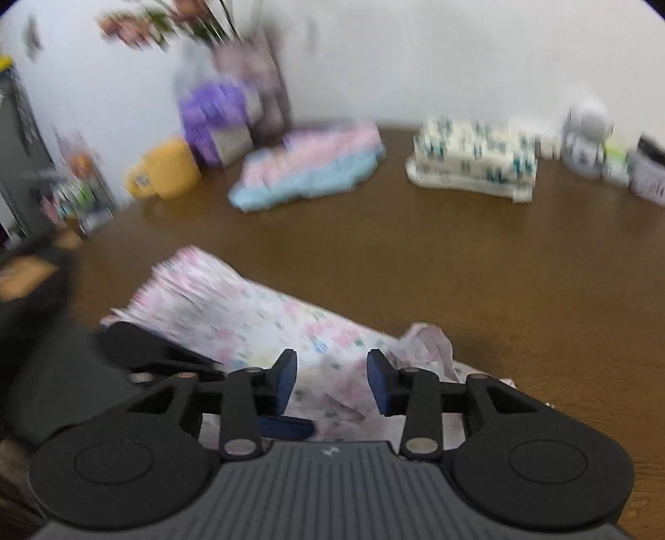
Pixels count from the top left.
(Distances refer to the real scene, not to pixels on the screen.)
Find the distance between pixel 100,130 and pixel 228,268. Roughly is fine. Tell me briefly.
Just about 146 centimeters.
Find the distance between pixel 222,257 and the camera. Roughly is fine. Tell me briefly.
Its depth is about 35 centimeters.
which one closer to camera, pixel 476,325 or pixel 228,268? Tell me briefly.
The closer one is pixel 476,325.
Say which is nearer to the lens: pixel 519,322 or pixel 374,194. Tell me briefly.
That would be pixel 519,322.
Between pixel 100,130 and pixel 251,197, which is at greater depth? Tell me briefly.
Pixel 100,130 is the more distant one.
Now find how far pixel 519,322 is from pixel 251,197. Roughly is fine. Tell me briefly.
35 centimeters or so.
